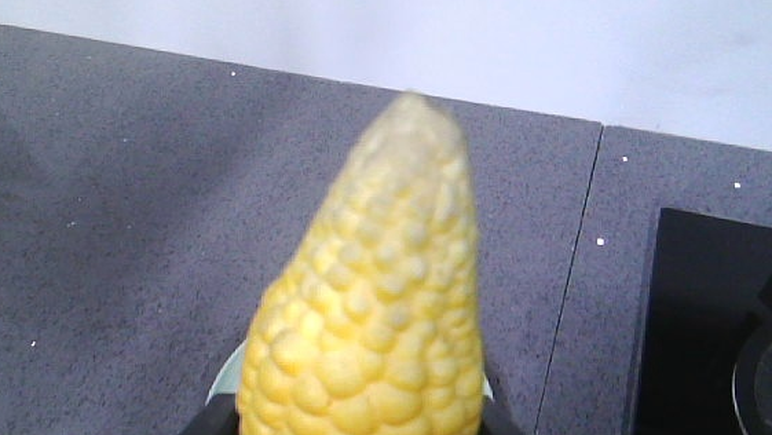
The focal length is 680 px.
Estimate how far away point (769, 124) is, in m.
0.60
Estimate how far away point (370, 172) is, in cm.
9.1
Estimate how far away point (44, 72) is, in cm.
78.5
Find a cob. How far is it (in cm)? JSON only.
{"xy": [359, 398], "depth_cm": 9.3}
